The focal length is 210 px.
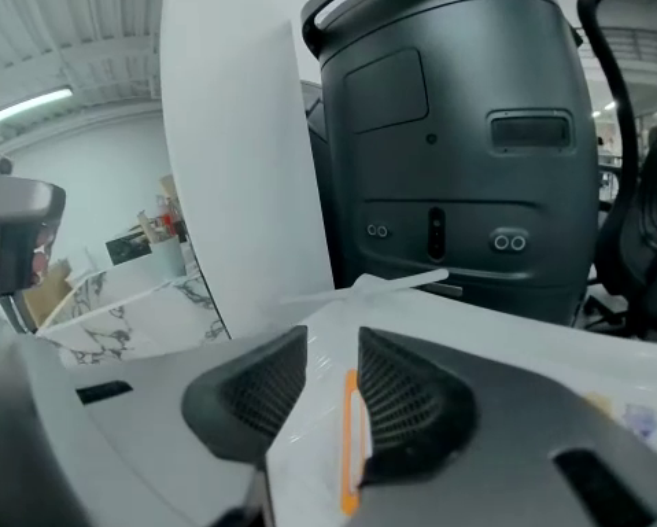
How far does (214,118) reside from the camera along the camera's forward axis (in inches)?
9.28

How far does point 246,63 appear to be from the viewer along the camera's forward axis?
0.747ft

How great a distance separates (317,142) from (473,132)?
0.557 meters

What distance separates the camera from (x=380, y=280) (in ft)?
0.981

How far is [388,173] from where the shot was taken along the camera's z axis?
1.072ft

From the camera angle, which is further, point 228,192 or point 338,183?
point 338,183

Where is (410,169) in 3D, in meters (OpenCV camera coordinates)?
(0.135, -0.149, 0.297)

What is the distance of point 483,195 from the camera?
0.795 feet

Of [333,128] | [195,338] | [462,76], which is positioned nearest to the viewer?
[462,76]

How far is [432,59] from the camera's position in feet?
0.624

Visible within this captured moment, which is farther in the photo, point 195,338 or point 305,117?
point 195,338

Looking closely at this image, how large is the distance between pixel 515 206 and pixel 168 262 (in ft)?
2.346

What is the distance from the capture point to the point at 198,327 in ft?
1.490

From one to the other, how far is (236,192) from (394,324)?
0.295m

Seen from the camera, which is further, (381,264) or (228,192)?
(381,264)

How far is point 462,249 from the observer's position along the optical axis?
295 millimetres

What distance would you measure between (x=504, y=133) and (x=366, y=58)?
257mm

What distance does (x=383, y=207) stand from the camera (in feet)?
1.198

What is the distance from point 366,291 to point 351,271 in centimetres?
19.6

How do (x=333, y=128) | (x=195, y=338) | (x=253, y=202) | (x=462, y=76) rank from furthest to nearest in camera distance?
(x=195, y=338) > (x=333, y=128) > (x=253, y=202) > (x=462, y=76)

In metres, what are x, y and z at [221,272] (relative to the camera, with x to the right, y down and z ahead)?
(-0.182, 0.019, 0.331)

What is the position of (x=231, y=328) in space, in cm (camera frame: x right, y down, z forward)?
(-18.8, 13.1, 38.1)

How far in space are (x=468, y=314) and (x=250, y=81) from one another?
456mm
